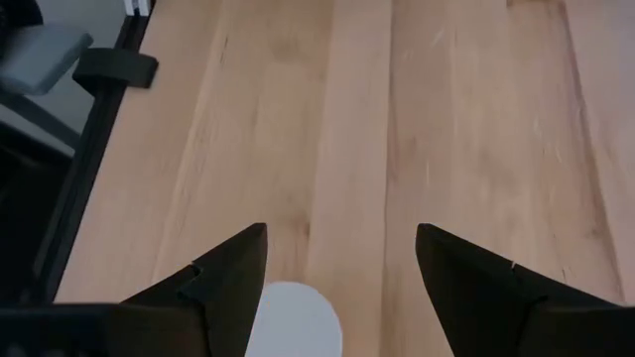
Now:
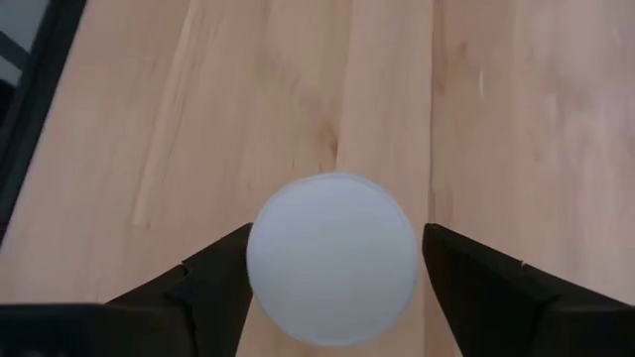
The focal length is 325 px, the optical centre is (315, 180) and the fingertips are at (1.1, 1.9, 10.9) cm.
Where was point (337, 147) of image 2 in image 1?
[309, 233]
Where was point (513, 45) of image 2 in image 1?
[453, 137]
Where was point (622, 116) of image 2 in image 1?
[543, 198]
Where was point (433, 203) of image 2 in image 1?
[386, 277]
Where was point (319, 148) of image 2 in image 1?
[295, 233]
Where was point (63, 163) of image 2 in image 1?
[99, 239]
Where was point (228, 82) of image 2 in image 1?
[224, 179]
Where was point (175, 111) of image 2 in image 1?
[183, 202]
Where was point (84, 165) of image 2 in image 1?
[115, 241]
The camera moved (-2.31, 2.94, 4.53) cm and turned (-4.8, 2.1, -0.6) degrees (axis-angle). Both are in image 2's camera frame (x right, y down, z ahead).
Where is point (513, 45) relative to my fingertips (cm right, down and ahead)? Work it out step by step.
Match in image 1: (453, 137)
Lens distortion: small
With the camera's turn undone = (453, 137) rotated by (4.8, -2.1, 0.6) degrees = (442, 111)
Parallax in x = 442 − 513 = -71 px
Pixels from centre = 442 − 315 = 127 px
Depth = (focal length × move right − pixels from centre × move ahead) ÷ parallax = (325 × (-2.31) − 127 × 4.53) ÷ (-71) = (-750.75 − 575.31) ÷ (-71) = -1326.06 ÷ (-71) = 18.7 cm
Right of the camera ≈ 11.6 cm
Down from the camera ≈ -7.9 cm
From the fingertips = (right, down, depth) − fingertips = (11.6, -7.9, 18.7) − (1.1, 1.9, 10.9) = (10.5, -9.8, 7.8) cm
Is that point where the fingertips would close? no
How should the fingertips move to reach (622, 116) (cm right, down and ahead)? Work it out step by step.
Match in image 1: (543, 198)
Lens distortion: small
With the camera's turn undone = (543, 198) rotated by (4.8, -2.1, 0.6) degrees = (525, 173)
Parallax in x = 525 − 622 = -97 px
Pixels from centre = 525 − 315 = 210 px
Depth = (focal length × move right − pixels from centre × move ahead) ÷ parallax = (325 × (-2.31) − 210 × 4.53) ÷ (-97) = (-750.75 − 951.3) ÷ (-97) = -1702.05 ÷ (-97) = 17.5 cm
Right of the camera ≈ 16.8 cm
Down from the camera ≈ -3.5 cm
From the fingertips = (right, down, depth) − fingertips = (16.8, -3.5, 17.5) − (1.1, 1.9, 10.9) = (15.7, -5.4, 6.6) cm
Is that point where the fingertips would close? no
